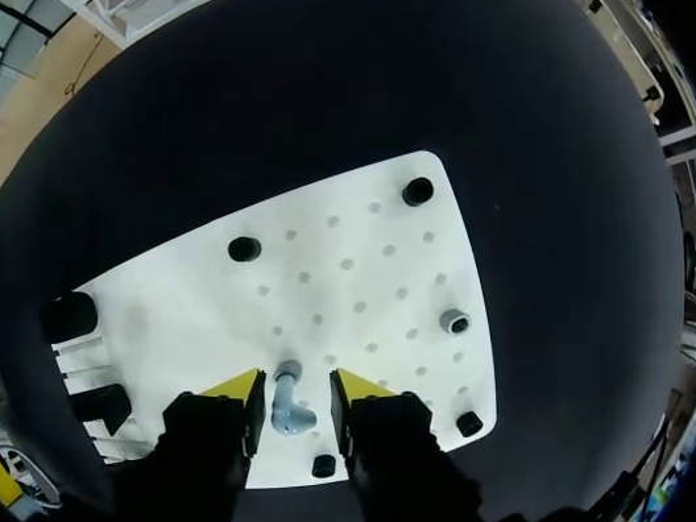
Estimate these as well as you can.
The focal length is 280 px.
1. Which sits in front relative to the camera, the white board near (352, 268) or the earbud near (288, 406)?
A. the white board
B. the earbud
B.
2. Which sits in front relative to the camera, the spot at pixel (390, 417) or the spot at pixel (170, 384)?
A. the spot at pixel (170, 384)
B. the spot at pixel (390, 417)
B.
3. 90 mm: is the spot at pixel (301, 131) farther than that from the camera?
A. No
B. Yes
B.
